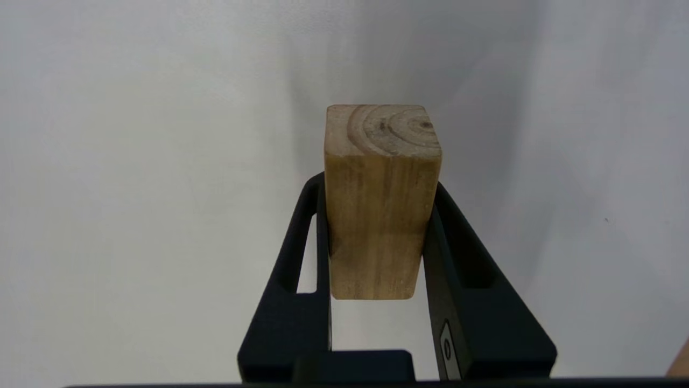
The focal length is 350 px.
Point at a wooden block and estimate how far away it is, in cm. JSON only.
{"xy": [384, 154], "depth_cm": 8.6}
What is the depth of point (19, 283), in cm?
19.5
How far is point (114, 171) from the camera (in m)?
0.155
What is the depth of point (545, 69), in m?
0.125
